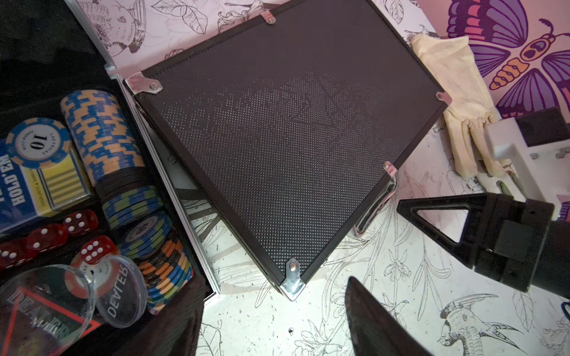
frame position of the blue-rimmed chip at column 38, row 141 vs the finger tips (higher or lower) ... Higher
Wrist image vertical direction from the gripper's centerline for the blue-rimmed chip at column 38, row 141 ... Up
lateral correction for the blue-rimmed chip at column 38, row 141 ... Left
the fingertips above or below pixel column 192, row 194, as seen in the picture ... Below
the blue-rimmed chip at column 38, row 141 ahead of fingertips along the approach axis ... 9 cm
